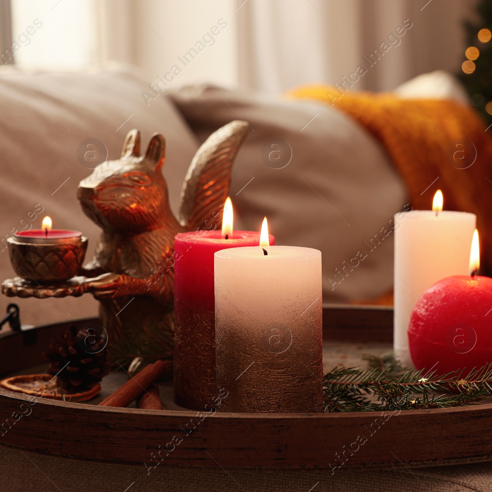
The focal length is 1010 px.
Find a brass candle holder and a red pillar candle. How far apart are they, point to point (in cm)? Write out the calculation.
Brass candle holder: pixel (47, 257), depth: about 70.6 cm
Red pillar candle: pixel (199, 307), depth: about 70.5 cm
Difference across the image: about 11.1 cm
Depth difference = 70.6 - 70.5 = 0.1 cm
Total distance = sqrt(difference across the image^2 + depth difference^2) = sqrt(11.1^2 + 0.1^2) = 11.1 cm
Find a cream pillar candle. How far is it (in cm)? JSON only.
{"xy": [269, 328], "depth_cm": 64.6}
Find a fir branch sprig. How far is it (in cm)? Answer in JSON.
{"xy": [403, 387], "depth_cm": 69.3}
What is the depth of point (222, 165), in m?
0.785
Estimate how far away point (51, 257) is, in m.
0.707
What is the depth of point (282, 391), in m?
0.650
